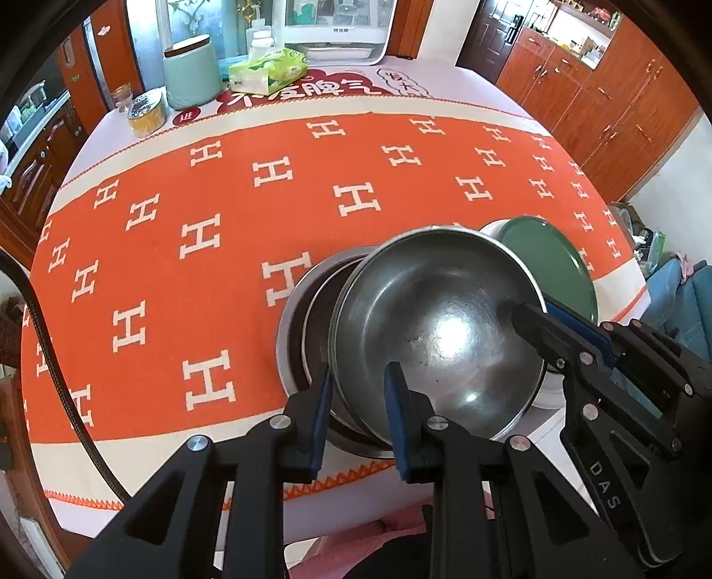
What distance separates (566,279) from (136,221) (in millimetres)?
520

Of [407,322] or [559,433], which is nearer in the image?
[407,322]

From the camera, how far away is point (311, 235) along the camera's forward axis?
26.5 centimetres

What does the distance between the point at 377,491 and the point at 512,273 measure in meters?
0.190

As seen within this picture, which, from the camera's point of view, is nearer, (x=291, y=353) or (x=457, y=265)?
(x=457, y=265)

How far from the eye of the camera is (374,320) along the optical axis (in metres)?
0.136

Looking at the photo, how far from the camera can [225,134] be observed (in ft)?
1.045

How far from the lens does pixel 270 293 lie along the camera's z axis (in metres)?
0.236

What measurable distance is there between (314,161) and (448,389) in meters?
0.298

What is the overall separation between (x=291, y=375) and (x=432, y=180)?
0.295 metres

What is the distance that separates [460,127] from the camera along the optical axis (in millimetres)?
402

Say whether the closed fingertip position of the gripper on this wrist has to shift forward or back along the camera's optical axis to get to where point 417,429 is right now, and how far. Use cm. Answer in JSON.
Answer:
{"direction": "back", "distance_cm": 5.2}

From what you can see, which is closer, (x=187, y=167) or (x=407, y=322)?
(x=407, y=322)

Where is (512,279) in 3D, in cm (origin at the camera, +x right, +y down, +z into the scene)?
(8.4, -1.2, 12.7)

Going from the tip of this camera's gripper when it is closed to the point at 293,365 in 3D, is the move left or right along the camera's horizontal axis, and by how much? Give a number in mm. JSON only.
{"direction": "left", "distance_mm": 38}

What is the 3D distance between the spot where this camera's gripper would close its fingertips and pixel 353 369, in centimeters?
0.5

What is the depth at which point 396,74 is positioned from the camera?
1.562 ft

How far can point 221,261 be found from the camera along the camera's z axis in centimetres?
24.2

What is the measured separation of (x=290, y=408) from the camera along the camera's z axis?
9.1cm

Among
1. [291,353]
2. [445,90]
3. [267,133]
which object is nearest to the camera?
[291,353]

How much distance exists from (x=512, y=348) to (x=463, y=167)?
322 millimetres

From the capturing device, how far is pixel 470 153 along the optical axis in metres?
0.367

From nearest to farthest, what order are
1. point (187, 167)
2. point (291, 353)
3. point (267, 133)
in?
point (291, 353) < point (187, 167) < point (267, 133)

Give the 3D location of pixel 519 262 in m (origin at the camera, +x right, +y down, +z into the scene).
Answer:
(0.085, -0.021, 0.121)

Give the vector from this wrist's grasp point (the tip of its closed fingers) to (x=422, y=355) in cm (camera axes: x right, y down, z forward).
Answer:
(3.8, -0.5, 1.7)

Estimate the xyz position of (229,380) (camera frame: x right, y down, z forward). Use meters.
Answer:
(-0.102, 0.064, 0.203)

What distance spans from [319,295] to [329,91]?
44.1cm
